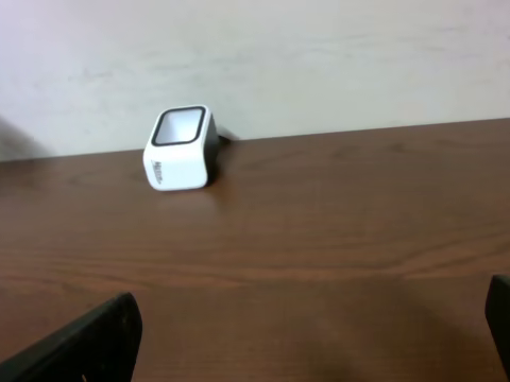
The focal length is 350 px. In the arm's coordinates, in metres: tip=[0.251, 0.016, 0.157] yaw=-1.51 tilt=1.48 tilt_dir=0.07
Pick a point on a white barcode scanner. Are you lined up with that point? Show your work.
White barcode scanner: at (182, 149)
Going straight down, the gripper lands: below the picture
Error right in the picture: about -0.176 m
Error up in the picture: about 0.368 m
Picture right, in the arm's axes = (cos(yaw), sin(yaw)) = (cos(-1.51), sin(-1.51)) = (0.061, -0.998)
Picture up, in the arm's axes = (-sin(yaw), cos(yaw)) = (0.998, 0.061)
Move = error right * picture right + error up * picture up = -0.176 * (0.061, -0.998) + 0.368 * (0.998, 0.061) = (0.357, 0.198) m
Goal = tip + move = (0.251, 0.016) + (0.357, 0.198) = (0.608, 0.214) m
Length of the move = sqrt(0.357^2 + 0.198^2) = 0.408 m
Lined up (within 0.02 m)? 0.408 >= 0.02, so no
